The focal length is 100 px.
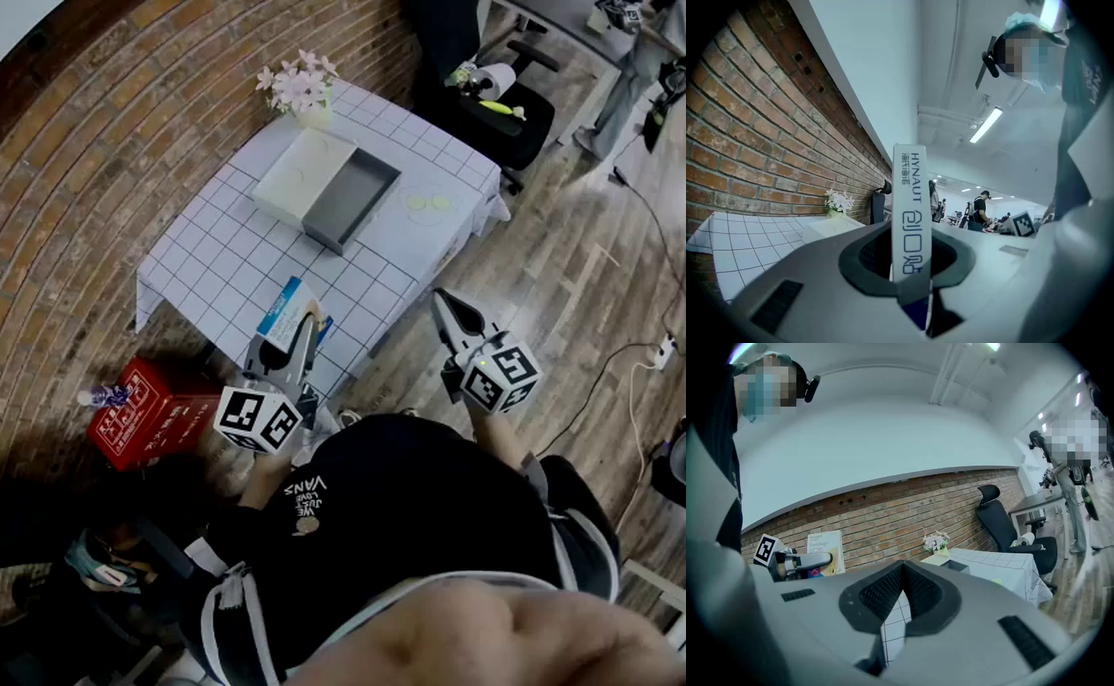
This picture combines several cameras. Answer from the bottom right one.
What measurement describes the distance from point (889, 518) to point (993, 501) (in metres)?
1.175

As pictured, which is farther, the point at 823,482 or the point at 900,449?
the point at 900,449

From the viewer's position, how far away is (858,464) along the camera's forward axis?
680 mm

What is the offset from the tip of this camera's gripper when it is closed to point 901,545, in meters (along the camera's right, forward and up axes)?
(0.008, 0.649, -0.194)

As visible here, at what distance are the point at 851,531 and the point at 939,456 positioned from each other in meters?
1.004

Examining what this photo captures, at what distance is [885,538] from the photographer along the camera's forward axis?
0.746m

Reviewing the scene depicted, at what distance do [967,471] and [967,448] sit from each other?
0.929ft

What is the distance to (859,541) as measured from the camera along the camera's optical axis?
71.2 centimetres

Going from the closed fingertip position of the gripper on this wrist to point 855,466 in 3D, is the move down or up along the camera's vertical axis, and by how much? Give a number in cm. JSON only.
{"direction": "up", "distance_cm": 39.4}

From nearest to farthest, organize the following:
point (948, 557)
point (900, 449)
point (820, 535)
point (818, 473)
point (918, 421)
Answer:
point (820, 535)
point (948, 557)
point (818, 473)
point (900, 449)
point (918, 421)

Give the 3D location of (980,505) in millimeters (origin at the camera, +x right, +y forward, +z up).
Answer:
(818, 892, 68)

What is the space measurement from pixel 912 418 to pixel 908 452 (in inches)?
24.28

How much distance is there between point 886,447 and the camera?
75.4cm

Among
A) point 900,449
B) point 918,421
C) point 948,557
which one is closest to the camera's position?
point 948,557

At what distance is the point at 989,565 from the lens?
1.124ft

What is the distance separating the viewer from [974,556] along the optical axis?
0.494 meters

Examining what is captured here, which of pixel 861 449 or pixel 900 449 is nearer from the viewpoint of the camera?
pixel 861 449

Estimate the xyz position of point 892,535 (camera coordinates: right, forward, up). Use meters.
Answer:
(-0.071, 0.762, -0.170)

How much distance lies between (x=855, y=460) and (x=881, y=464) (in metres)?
0.194

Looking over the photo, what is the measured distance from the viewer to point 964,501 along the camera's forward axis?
941 mm

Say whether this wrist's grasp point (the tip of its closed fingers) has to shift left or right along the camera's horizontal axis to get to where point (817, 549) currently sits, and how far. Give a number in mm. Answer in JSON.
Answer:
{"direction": "left", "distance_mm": 188}

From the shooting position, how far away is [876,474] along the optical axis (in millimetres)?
694

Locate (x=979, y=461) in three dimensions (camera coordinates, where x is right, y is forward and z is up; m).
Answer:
(0.925, 0.956, 0.605)

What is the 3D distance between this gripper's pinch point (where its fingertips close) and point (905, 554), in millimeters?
692

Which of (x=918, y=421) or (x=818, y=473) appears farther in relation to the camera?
(x=918, y=421)

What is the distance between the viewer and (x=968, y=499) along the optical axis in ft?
3.146

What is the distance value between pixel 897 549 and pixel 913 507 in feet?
1.177
